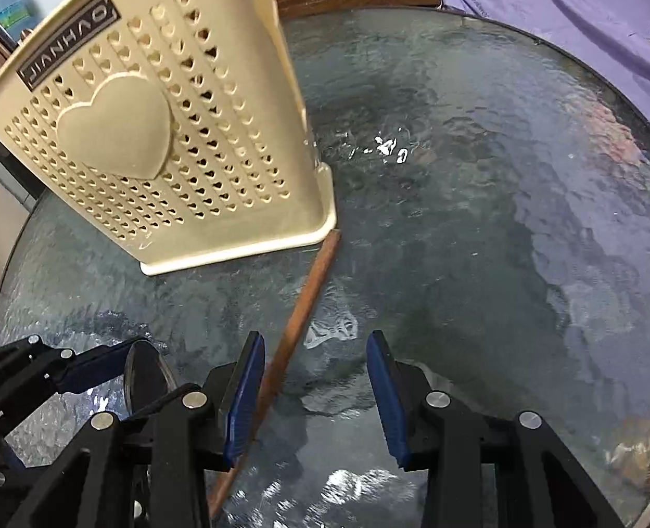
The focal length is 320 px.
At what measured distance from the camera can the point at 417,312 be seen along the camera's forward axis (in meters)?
0.14

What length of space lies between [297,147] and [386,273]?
0.07m

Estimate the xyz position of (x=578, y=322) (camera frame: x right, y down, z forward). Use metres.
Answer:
(0.120, 0.028, 0.114)

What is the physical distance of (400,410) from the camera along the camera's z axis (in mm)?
77

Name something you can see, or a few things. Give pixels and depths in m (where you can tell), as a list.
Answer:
- round glass table (522,232)
- spoon (142,379): 0.128 m
- wooden stick (301,315): 0.147 m
- purple flowered cloth (627,23)
- holder (148,139): 0.103 m

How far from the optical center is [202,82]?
88 mm

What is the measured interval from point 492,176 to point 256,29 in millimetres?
152

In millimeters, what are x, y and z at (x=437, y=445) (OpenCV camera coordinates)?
(28, 44, 65)

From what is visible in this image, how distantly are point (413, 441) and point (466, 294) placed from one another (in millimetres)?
88

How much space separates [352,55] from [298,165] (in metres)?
0.25

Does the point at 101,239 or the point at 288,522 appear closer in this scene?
the point at 288,522

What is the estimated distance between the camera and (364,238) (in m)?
0.17

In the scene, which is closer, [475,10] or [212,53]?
[212,53]

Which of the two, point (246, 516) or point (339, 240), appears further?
point (339, 240)

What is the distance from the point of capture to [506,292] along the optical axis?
0.13 metres

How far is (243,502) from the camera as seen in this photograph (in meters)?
0.11

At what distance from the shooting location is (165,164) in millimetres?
117

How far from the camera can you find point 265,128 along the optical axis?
0.11 metres
